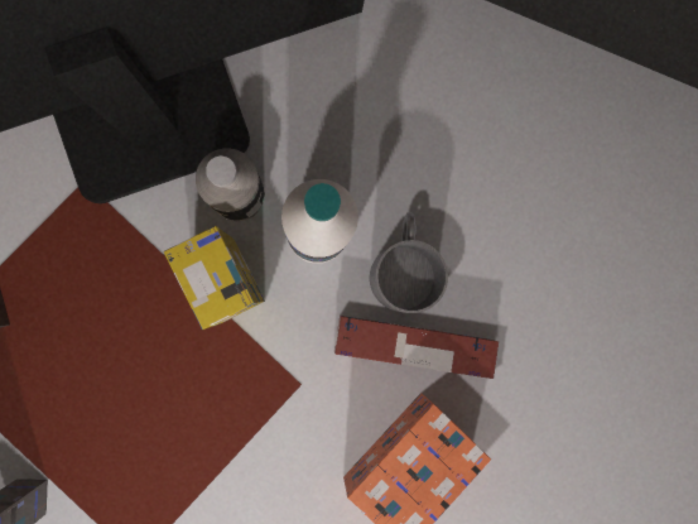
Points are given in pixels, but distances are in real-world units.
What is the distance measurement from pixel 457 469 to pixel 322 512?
18.8 cm

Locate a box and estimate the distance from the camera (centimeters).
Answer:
(414, 472), 76.6 centimeters

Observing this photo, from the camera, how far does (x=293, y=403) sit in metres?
0.848

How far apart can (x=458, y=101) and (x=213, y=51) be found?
1.087ft

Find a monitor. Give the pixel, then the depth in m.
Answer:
(83,10), 0.536 m

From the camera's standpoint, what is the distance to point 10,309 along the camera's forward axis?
0.831 m

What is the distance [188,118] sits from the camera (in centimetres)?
84.5

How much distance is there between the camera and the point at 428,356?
0.820 m

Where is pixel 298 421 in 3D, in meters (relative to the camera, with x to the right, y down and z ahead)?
(-0.063, 0.197, 0.847)

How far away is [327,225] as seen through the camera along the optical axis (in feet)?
2.007

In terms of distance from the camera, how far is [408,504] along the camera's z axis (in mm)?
764

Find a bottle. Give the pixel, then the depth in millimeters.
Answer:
[230,184], 701 millimeters

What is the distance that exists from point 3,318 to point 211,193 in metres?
0.317

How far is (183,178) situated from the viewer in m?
0.852

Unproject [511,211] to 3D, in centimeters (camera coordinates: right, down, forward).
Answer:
(20.9, -6.5, 87.6)

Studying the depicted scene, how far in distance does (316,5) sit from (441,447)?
0.495 m

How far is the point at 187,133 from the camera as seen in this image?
2.769 feet
